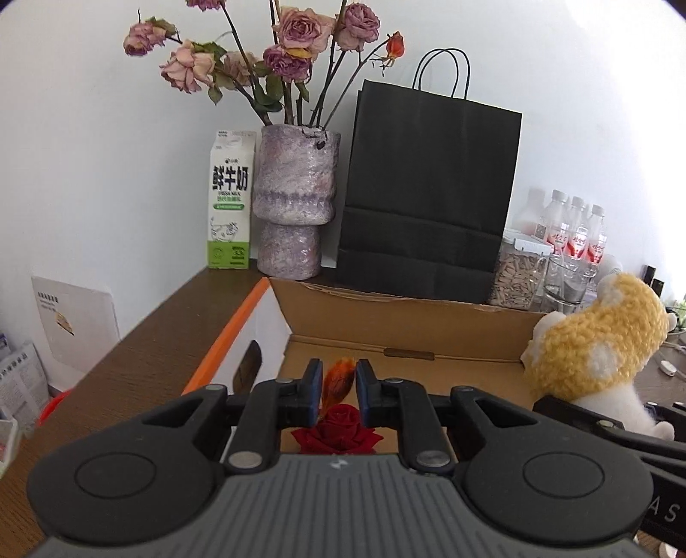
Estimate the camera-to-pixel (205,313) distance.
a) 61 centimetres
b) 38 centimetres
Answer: b
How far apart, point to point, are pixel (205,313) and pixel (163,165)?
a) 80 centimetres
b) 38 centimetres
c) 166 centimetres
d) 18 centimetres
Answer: b
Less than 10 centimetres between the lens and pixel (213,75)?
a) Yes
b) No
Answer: b
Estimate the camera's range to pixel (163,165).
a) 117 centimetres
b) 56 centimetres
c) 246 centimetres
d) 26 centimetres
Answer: b
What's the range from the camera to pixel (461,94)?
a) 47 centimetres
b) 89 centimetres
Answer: a
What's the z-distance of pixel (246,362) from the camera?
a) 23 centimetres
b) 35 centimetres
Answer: a
